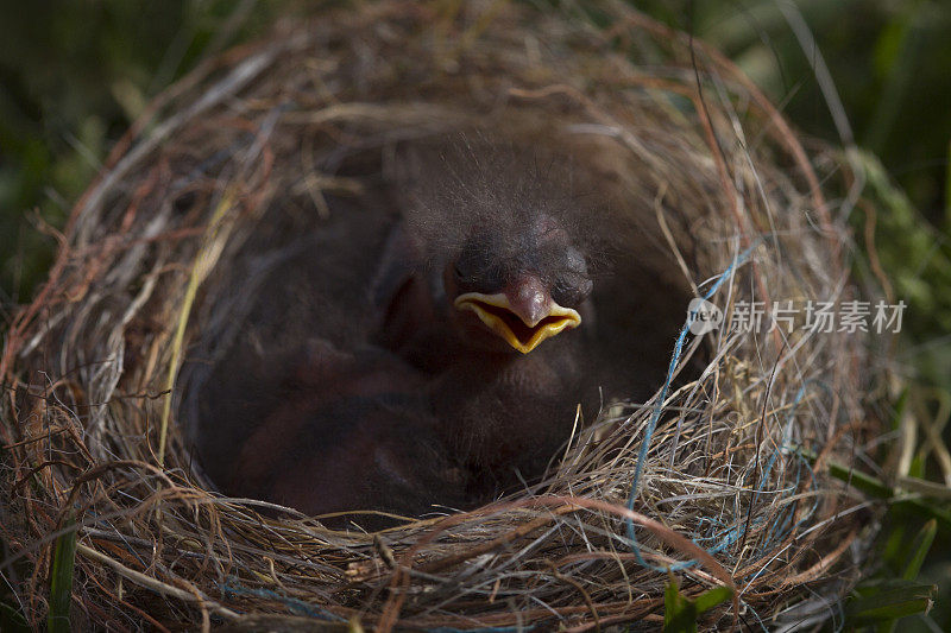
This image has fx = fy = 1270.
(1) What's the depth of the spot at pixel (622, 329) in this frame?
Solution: around 6.0 inches
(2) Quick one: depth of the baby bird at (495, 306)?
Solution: around 5.0 inches
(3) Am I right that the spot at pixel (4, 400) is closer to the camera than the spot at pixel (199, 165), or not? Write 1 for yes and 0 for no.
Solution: 1
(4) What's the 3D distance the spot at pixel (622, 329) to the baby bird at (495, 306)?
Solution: around 1.2 inches
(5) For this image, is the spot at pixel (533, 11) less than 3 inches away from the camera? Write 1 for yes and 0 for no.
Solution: 0
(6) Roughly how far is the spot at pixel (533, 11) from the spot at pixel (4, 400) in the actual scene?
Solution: around 3.7 inches
